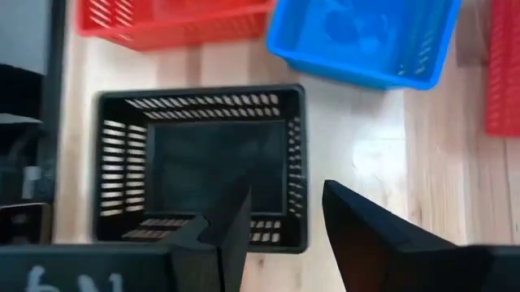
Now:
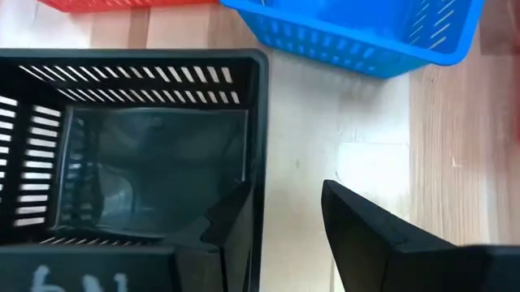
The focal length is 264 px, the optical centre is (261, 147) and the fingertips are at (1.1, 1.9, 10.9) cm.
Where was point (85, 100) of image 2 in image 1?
[163, 119]
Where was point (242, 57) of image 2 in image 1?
[286, 89]
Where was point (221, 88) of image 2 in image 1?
[267, 106]
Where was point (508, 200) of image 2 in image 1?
[478, 176]
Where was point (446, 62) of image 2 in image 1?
[424, 88]
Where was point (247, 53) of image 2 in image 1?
[290, 87]
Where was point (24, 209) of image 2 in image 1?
[130, 200]
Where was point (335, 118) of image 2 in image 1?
[349, 121]
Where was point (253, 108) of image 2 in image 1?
[290, 120]
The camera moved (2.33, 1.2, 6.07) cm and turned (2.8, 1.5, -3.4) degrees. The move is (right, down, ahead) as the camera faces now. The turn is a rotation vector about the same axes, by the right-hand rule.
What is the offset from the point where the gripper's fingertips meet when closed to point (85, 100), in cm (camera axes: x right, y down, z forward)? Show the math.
In image 1: (163, 119)
Lens distortion: small
Corrected for the turn = (163, 119) rotated by (-2.8, -1.5, 3.4) degrees = (157, 126)
Disparity in x = 157 - 85 = 72 px
Pixels from centre = 157 - 261 = -104 px
Depth = (focal length * move right - pixels from centre * move ahead) / disparity = (264 * 2.33 - (-104) * 6.07) / 72 = (615.12 - (-631.28)) / 72 = 1246.4 / 72 = 17.3 cm
Right of the camera = (x - centre x) * depth / focal length = (85 - 261) * 17.3 / 264 = -11.5 cm
Down from the camera = (y - centre y) * depth / focal length = (100 - 147) * 17.3 / 264 = -3.1 cm
From the fingertips = (right, down, depth) - fingertips = (-11.5, -3.1, 17.3) - (1.1, 1.9, 10.9) = (-12.6, -5.0, 6.4) cm
If I closed now, would that point be between the fingertips? no
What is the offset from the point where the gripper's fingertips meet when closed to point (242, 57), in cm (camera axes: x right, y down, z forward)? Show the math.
In image 1: (286, 89)
Lens distortion: small
Corrected for the turn = (286, 89) rotated by (-2.8, -1.5, 3.4) degrees = (282, 104)
Disparity in y = 104 - 57 = 47 px
Pixels from centre = 104 - 147 = -43 px
Depth = (focal length * move down - pixels from centre * move ahead) / disparity = (264 * 1.2 - (-43) * 6.07) / 47 = (316.8 - (-261.01)) / 47 = 577.81 / 47 = 12.3 cm
Right of the camera = (x - centre x) * depth / focal length = (242 - 261) * 12.3 / 264 = -0.9 cm
Down from the camera = (y - centre y) * depth / focal length = (57 - 147) * 12.3 / 264 = -4.2 cm
From the fingertips = (right, down, depth) - fingertips = (-0.9, -4.2, 12.3) - (1.1, 1.9, 10.9) = (-2.0, -6.1, 1.4) cm
If I closed now, would that point be between the fingertips? no
